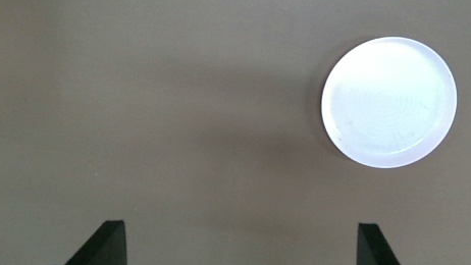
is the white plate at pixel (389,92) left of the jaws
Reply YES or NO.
NO.
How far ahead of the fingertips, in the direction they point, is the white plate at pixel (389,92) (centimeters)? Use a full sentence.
Along the gripper's pointing direction, the white plate at pixel (389,92) lies ahead of the fingertips by 38.9 cm.
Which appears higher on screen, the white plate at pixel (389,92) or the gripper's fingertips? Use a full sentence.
In the photo, the white plate at pixel (389,92) appears higher than the gripper's fingertips.
